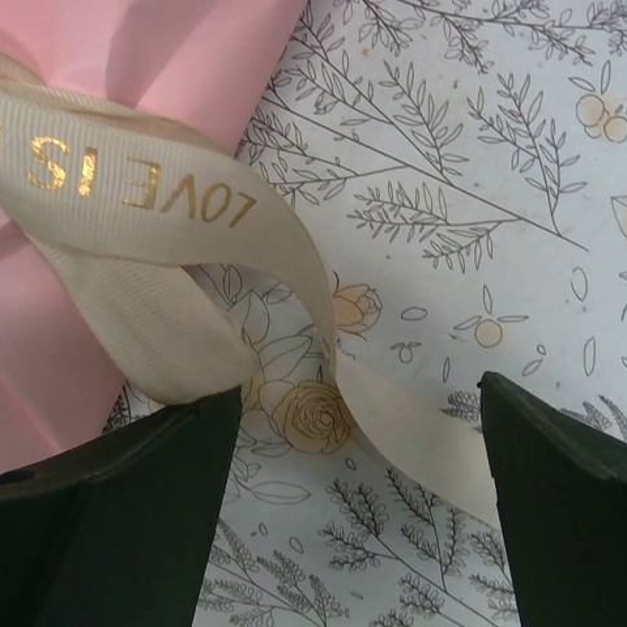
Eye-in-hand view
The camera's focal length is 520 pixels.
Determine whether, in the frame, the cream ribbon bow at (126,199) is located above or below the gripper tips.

above

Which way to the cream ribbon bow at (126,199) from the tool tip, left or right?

left

